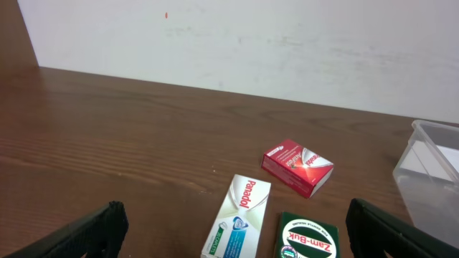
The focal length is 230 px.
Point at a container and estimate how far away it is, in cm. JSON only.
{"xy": [426, 175], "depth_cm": 29.9}
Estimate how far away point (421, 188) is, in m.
0.305
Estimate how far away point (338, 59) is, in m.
0.545
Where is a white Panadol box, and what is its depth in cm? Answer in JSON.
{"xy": [232, 243], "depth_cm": 23.1}
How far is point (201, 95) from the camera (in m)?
0.576
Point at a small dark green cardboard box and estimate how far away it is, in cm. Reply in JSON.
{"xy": [306, 236], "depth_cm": 24.9}
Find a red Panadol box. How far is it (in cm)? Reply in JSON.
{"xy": [295, 165], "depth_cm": 34.1}
